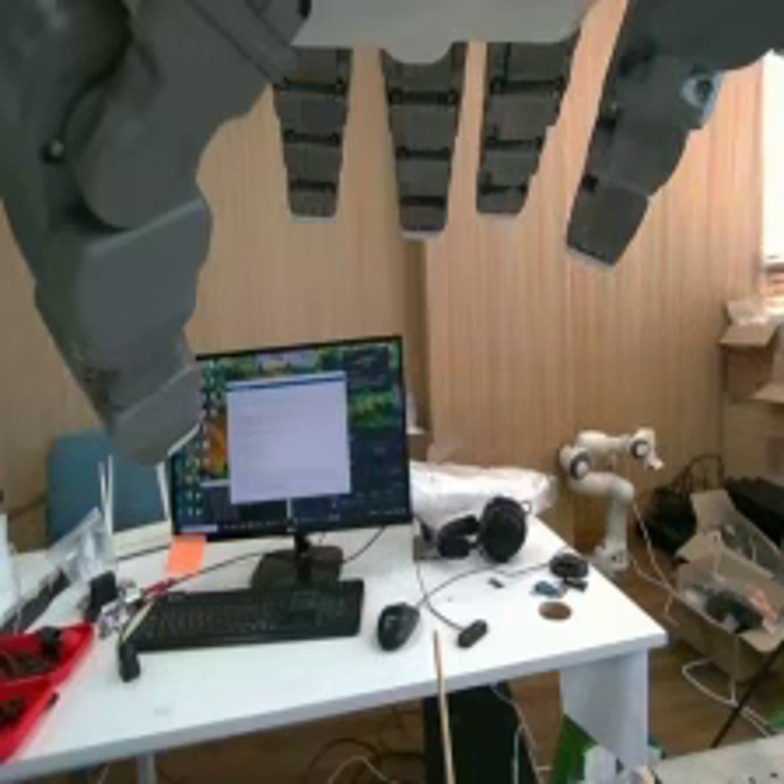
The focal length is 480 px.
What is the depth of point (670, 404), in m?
2.892
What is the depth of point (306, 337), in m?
2.616
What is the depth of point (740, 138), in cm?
286.0
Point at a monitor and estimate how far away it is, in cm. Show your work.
Position in the image: (299, 442)
Opposite edges: (172, 473), (406, 453)
Size in pixels = √((406 − 172)² + (473 − 453)²) = 235 px
Physical size ≈ 54.7 cm
Distance = focal length × physical size / size in pixels = 480 × 54.7 / 235 = 111.7 cm
